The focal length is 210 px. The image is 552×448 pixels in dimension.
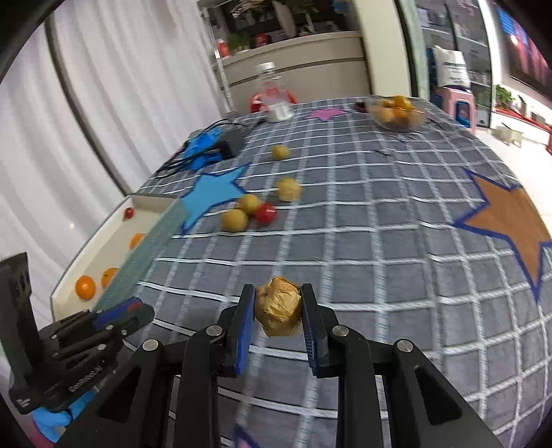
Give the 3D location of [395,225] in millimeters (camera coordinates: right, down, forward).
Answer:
(110, -9, 179)

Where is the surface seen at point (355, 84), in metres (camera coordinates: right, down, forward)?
(0.555, -1.088, 1.170)

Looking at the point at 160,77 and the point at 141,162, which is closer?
the point at 141,162

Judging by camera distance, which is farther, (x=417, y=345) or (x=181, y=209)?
(x=181, y=209)

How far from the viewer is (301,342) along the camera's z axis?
0.446 ft

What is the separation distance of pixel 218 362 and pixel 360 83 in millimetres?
1691

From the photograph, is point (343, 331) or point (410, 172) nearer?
point (343, 331)

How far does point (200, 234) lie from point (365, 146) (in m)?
0.272

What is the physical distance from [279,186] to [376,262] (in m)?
0.135

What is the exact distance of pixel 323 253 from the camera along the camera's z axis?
7.22 inches

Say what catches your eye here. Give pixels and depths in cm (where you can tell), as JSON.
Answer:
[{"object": "wrinkled tan-yellow fruit", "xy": [278, 311], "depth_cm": 10.0}, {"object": "clear bottle", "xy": [273, 93]}]

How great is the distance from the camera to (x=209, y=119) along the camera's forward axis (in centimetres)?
135.0

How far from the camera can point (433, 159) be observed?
9.06 inches

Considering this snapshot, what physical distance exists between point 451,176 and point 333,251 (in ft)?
0.643

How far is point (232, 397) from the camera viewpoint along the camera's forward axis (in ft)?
0.385

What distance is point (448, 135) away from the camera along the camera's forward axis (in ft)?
0.833

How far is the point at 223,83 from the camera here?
1.268 metres

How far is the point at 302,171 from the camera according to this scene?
0.284m
